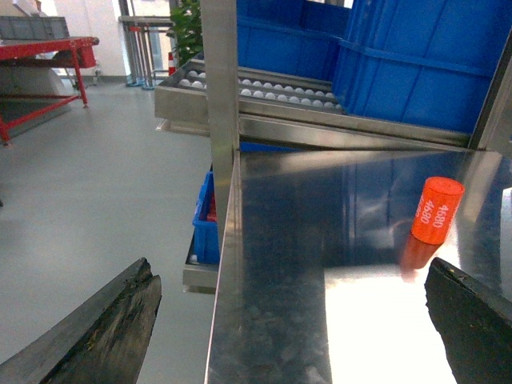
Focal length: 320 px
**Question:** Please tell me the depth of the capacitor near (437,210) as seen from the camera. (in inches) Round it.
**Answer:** Approximately 17 in.

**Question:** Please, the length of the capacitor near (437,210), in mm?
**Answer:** Approximately 94 mm.

